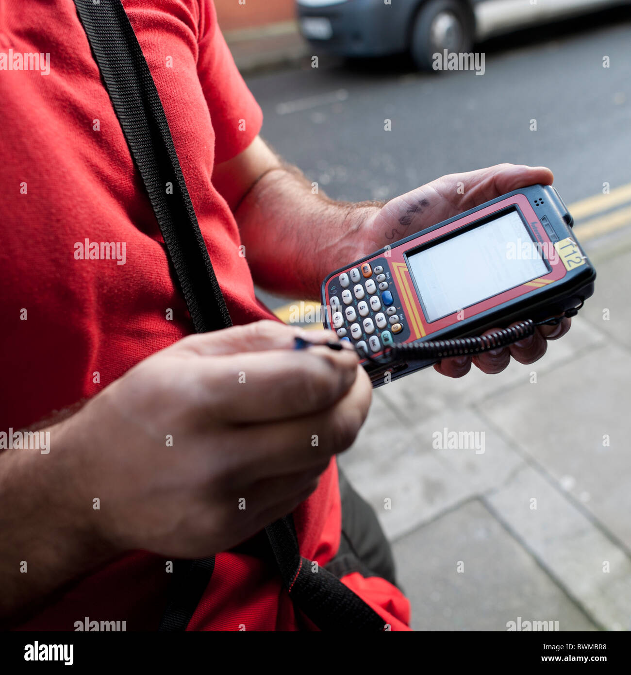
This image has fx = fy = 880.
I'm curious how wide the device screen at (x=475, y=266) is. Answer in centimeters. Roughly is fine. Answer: About 4 cm.
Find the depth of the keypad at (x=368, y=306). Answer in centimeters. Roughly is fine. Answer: The depth is 59 cm.
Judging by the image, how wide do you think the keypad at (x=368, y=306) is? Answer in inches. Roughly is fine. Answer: I'd estimate 2 in.
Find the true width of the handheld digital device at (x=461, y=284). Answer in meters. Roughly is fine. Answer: About 0.09 m, judging by the image.
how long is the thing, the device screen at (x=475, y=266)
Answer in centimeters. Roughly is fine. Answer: I'd put the device screen at (x=475, y=266) at 8 cm.
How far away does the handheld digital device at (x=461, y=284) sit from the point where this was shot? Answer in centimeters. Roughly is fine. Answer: 57 cm, roughly.
